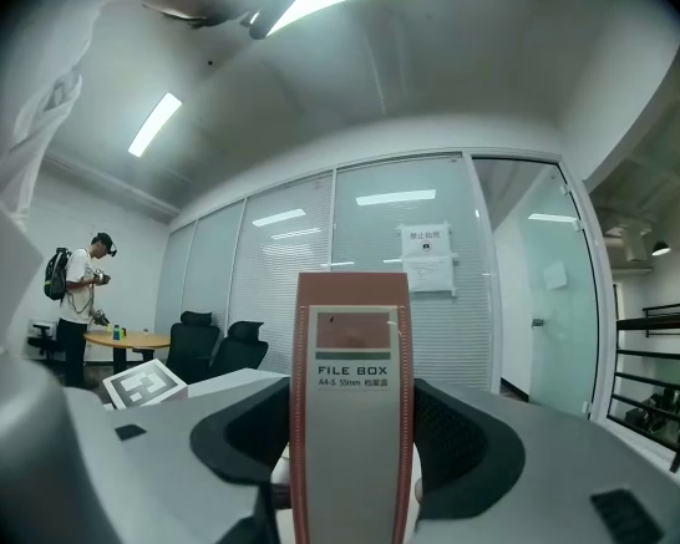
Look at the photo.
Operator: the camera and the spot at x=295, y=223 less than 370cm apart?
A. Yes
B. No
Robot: A. Yes
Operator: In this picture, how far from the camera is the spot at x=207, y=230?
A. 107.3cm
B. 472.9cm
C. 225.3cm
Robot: C. 225.3cm
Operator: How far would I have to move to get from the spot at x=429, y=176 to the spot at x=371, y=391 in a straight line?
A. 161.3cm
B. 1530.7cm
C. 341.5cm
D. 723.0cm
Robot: A. 161.3cm
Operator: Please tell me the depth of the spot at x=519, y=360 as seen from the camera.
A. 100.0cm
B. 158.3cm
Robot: B. 158.3cm
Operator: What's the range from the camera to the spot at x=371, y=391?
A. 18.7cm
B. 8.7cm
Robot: B. 8.7cm
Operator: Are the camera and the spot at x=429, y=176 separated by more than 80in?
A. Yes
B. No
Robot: B. No
